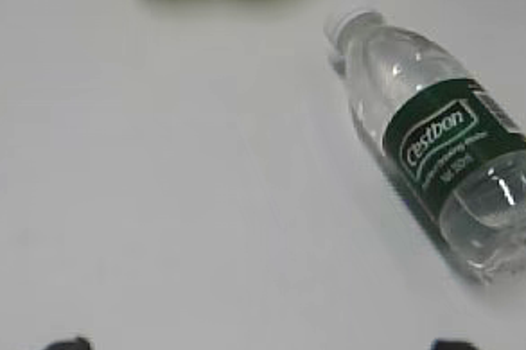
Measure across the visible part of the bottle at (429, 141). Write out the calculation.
Real size ≈ 5.6 cm
Edge pixels: (394, 168), (489, 97)
Size in the image = √((489 - 394)² + (168 - 97)²) = 119 px
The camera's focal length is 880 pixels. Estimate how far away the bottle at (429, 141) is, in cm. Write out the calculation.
Distance = focal length × real size / size in the image = 880 × 5.6 / 119 = 41.4 cm
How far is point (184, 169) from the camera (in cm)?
47.5
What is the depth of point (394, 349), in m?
0.396
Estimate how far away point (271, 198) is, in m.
0.457
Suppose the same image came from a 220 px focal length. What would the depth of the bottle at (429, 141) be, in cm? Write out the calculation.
Distance = focal length × real size / size in the image = 220 × 5.6 / 119 = 10.4 cm
